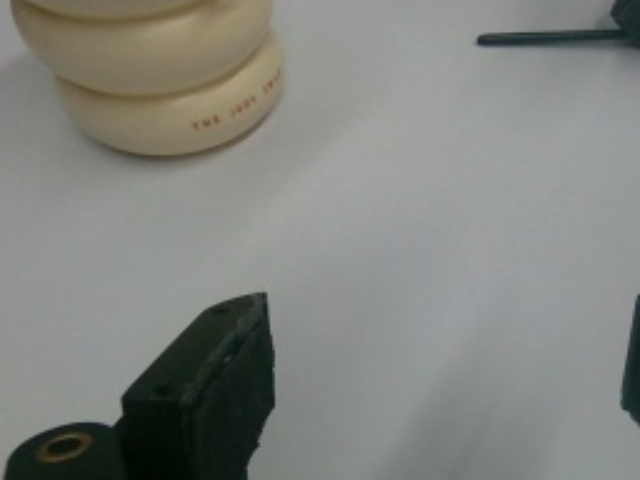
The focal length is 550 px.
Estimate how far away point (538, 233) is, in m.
0.234
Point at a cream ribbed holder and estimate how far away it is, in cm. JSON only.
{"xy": [161, 61], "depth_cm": 20.6}
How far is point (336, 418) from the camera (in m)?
0.186
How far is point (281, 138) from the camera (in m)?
0.259
